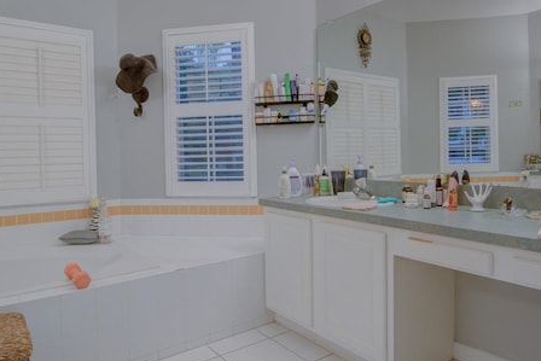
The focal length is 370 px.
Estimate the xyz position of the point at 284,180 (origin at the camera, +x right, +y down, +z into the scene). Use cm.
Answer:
(9, 0, 266)

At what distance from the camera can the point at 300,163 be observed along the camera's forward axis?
117 inches

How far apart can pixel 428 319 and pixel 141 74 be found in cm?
255

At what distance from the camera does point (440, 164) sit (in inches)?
86.5

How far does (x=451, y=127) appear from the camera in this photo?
213 centimetres

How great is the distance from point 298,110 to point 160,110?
45.5 inches

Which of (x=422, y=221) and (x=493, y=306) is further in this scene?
(x=493, y=306)

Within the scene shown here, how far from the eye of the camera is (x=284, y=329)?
2614mm

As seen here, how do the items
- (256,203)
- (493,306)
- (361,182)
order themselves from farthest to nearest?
1. (256,203)
2. (361,182)
3. (493,306)

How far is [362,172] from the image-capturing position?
2569mm

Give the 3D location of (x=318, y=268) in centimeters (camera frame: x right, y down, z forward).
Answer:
(26, 50, 218)

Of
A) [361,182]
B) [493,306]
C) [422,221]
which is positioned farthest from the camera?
[361,182]

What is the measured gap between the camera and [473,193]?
2.04 metres

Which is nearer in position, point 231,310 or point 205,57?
point 231,310

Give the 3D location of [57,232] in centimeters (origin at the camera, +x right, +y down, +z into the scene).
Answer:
(-169, 41, 275)

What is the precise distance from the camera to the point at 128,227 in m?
3.06

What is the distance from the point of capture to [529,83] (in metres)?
1.85

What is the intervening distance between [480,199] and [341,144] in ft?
3.22

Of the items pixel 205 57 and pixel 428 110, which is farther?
pixel 205 57

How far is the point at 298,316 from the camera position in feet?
7.60

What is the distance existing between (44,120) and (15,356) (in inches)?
74.8

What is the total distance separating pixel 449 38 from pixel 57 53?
273 centimetres

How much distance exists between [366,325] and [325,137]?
4.51ft
